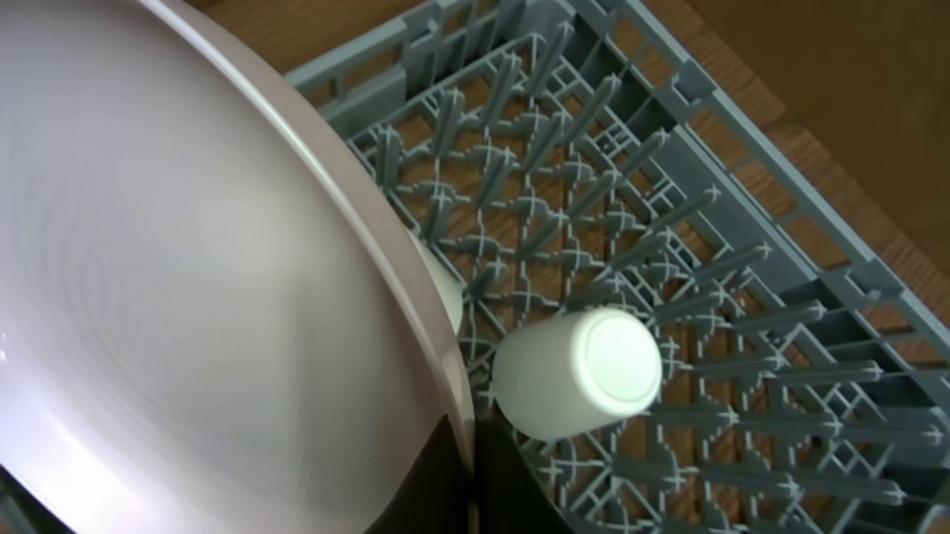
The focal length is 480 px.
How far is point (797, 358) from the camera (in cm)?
41.8
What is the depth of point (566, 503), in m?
0.336
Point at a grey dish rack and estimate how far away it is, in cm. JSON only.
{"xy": [520, 131], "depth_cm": 41.0}
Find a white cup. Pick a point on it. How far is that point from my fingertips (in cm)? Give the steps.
Where the fingertips would meet: at (469, 441), depth ≈ 9.5 cm
White cup: at (579, 368), depth ≈ 24.5 cm
Ahead = object depth - fingertip depth = 24.5 - 9.5 = 15.0 cm
Right of the fingertips ≈ 5.6 cm
Down from the fingertips ≈ 1.8 cm
Straight-line distance = √(ahead² + right² + down²) = √(15.0² + 5.6² + 1.8²) = 16.1 cm
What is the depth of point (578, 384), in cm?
24.5
